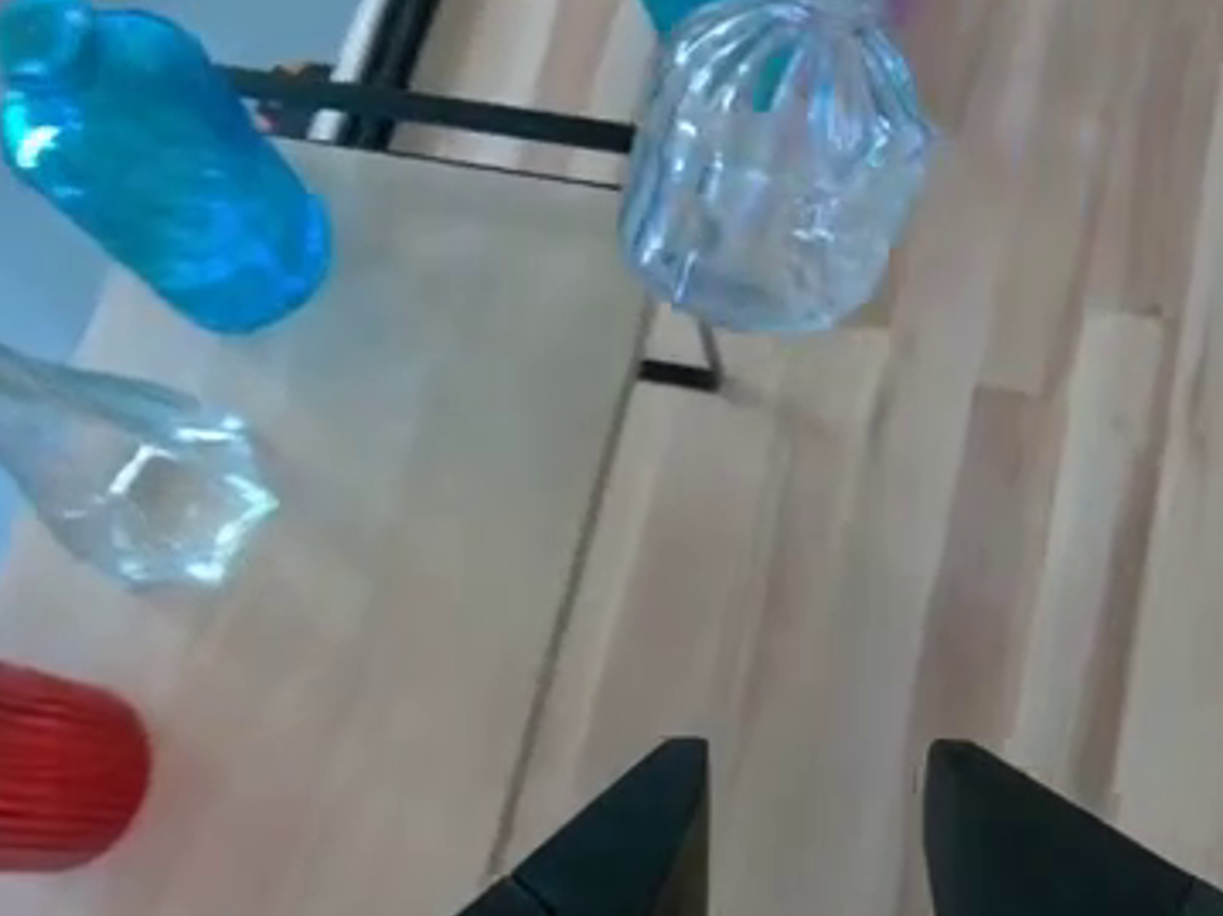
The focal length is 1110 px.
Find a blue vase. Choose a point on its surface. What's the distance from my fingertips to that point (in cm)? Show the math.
Where the fingertips would meet: at (835, 792), depth ~ 11.0 cm
Blue vase: at (131, 141), depth ~ 30.2 cm
Forward = object depth - fingertip depth = 30.2 - 11.0 = 19.2 cm
Right of the fingertips ~ -17.6 cm
Down from the fingertips ~ -14.5 cm
Straight-line distance = sqrt(forward**2 + right**2 + down**2) = sqrt(19.2**2 + (-17.6)**2 + (-14.5)**2) = 29.8 cm
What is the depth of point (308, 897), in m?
0.333
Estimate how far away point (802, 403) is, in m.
0.517
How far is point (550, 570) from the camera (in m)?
0.353
